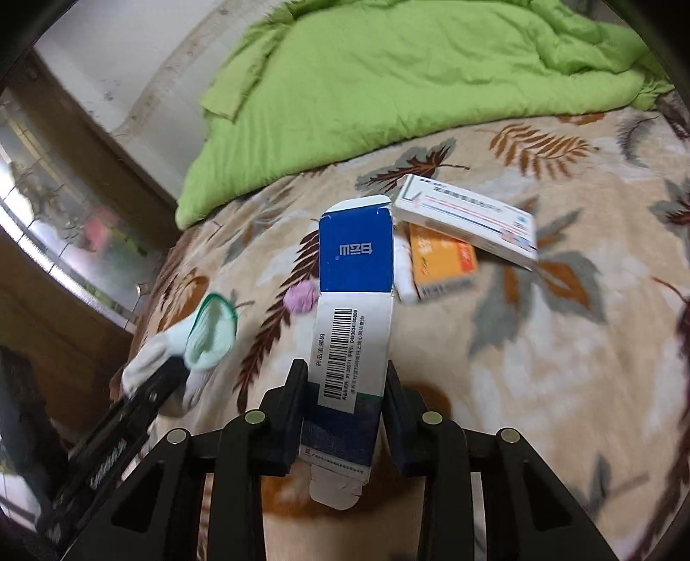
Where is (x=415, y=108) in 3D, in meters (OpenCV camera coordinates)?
(0.114, -0.288, 0.314)

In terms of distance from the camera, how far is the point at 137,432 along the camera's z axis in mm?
93

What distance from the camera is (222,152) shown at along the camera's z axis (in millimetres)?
462

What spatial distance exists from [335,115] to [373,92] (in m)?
0.078

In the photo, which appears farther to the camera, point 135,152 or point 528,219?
point 135,152

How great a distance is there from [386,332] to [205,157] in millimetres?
621

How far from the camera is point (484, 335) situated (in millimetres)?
155

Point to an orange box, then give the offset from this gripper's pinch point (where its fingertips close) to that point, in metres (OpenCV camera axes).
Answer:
(444,263), offset (0.072, -0.061, 0.046)

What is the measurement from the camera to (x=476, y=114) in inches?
10.86

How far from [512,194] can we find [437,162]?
11.5cm

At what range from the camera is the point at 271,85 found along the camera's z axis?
1.266ft

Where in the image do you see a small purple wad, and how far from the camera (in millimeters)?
(299,297), 237 millimeters

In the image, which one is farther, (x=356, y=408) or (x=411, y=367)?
(x=411, y=367)

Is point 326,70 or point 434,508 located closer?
point 434,508

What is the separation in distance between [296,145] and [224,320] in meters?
0.369

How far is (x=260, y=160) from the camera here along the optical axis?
1.452 feet

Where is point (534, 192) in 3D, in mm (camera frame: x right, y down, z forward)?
(184, -101, 187)

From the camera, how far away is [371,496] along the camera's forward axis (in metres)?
0.127

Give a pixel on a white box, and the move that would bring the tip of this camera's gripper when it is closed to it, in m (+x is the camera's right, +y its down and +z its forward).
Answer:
[466,220], offset (0.089, -0.092, 0.040)

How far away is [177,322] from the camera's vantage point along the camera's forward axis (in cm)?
37.6
